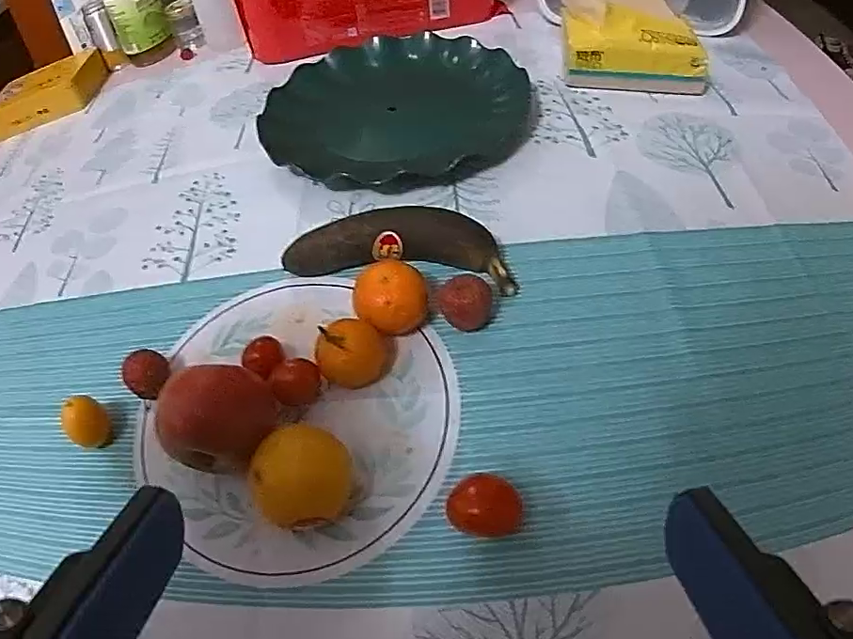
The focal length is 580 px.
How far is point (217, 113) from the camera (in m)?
0.547
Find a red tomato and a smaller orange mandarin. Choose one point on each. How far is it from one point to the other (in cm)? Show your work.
Red tomato: at (484, 504), depth: about 25.9 cm
Smaller orange mandarin: at (354, 352), depth: about 31.3 cm
Gap across the image: about 9.6 cm
Depth gap = 31.3 - 25.9 = 5.4 cm
Straight-line distance = sqrt(gap across the image^2 + depth gap^2) = sqrt(9.6^2 + 5.4^2) = 11.0 cm
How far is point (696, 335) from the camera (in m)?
0.328
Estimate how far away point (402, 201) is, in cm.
42.6
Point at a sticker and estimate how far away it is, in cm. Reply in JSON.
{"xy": [392, 242], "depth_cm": 37.0}
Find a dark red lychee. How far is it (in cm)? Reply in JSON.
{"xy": [144, 374], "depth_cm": 32.9}
